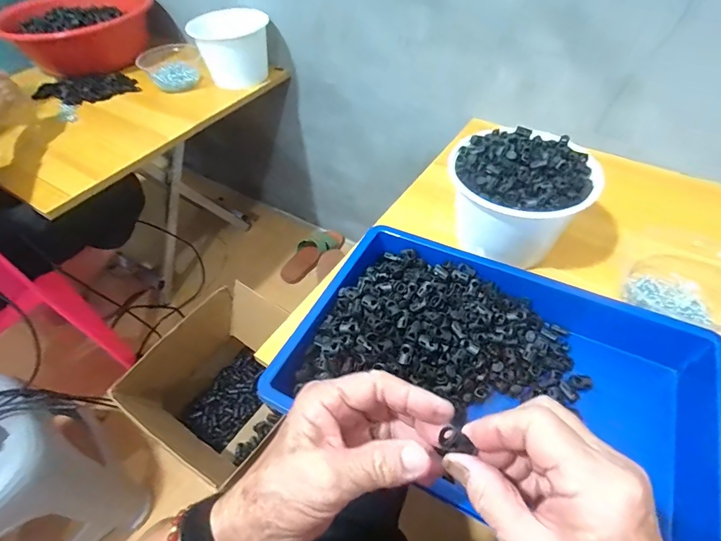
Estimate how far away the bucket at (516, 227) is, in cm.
51.3
